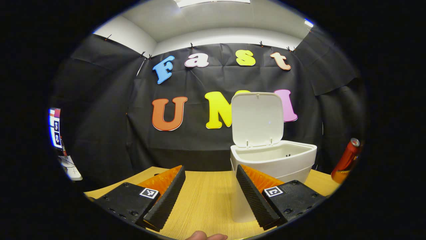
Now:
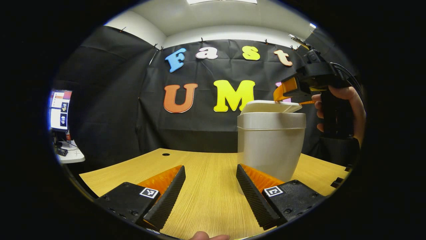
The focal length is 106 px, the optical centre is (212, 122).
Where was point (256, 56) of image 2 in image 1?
[251, 61]
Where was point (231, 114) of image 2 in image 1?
[225, 131]
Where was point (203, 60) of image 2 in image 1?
[193, 68]
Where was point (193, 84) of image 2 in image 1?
[182, 98]
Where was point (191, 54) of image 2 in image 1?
[180, 62]
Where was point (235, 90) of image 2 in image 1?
[229, 102]
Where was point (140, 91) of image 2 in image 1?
[128, 107]
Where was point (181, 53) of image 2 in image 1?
[169, 62]
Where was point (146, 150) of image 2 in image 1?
[139, 169]
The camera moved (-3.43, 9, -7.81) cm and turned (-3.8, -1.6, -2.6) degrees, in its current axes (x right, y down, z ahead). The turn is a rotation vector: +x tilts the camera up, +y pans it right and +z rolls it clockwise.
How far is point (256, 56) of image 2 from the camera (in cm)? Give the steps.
In image 1: (251, 61)
Lens distortion: too large to triangulate
Depth by eye: about 84.1 cm
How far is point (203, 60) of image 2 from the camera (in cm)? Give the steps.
In image 1: (193, 68)
Lens distortion: too large to triangulate
Depth by eye: about 87.2 cm
